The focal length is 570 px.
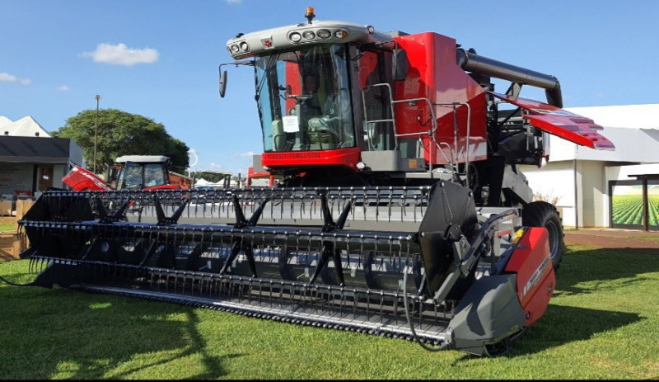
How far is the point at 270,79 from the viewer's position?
21.3 feet

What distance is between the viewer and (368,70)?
6.27 meters

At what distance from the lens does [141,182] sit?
16.7 m

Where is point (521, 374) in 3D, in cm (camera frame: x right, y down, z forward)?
(117, 112, 346)

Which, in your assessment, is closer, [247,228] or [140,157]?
[247,228]

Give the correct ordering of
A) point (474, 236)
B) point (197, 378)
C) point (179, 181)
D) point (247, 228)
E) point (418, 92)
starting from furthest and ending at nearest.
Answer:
point (179, 181) → point (418, 92) → point (247, 228) → point (474, 236) → point (197, 378)

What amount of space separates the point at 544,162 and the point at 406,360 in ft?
22.8

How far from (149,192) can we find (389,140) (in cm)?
260

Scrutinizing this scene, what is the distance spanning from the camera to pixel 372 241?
4.11 meters

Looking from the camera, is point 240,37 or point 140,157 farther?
point 140,157

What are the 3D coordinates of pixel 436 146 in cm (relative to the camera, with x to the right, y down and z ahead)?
(119, -49, 628)

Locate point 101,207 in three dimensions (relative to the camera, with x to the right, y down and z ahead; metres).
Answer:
(-2.44, 0.18, 6.06)

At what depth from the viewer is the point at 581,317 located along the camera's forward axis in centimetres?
512

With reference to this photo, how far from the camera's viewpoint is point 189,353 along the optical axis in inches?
154

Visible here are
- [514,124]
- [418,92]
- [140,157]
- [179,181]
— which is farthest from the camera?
[179,181]

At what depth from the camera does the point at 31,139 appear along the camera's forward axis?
3080 cm

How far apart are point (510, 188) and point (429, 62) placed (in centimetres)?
271

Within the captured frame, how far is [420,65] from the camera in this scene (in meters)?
6.41

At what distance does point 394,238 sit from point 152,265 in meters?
2.92

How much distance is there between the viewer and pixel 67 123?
46.5 metres

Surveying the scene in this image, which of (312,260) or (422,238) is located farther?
(312,260)

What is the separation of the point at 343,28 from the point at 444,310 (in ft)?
10.2

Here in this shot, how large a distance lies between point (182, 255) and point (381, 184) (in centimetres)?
230
